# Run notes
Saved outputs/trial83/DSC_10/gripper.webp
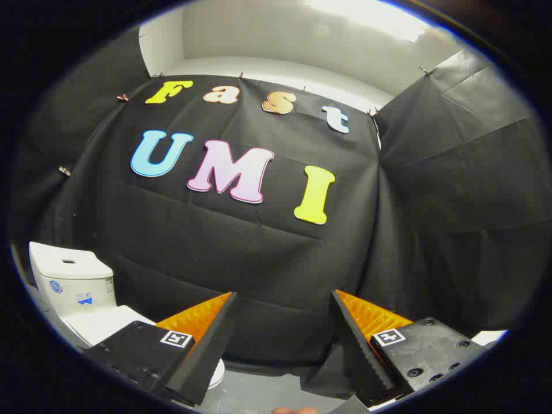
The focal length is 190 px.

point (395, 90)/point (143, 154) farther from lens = point (395, 90)
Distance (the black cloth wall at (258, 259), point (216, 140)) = 0.715m
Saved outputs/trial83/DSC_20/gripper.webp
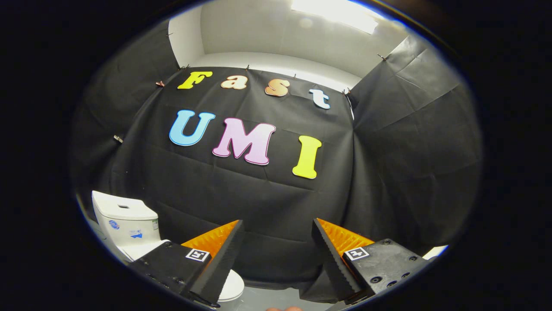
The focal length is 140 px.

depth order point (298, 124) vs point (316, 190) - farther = point (298, 124)
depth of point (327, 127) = 1.045m
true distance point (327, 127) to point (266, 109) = 0.500m
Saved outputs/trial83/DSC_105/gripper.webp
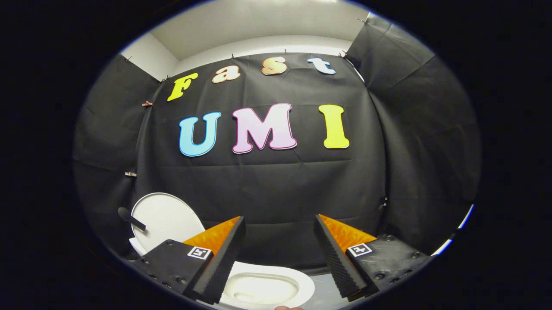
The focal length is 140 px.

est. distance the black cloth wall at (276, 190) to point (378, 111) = 0.920m
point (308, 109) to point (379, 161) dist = 0.598m
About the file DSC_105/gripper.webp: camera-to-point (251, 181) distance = 0.759m
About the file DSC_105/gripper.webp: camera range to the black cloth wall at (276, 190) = 0.749m
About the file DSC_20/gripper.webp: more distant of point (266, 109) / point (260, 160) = point (266, 109)
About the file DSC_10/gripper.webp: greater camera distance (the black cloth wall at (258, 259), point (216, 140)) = point (216, 140)
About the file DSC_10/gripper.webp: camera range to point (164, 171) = 0.826m
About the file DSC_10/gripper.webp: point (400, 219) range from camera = 0.767m
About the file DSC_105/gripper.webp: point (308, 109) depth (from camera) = 0.812m
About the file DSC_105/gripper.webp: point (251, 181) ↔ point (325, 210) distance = 0.457m
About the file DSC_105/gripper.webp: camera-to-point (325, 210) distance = 0.722m
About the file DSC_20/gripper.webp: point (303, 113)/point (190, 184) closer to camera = point (190, 184)
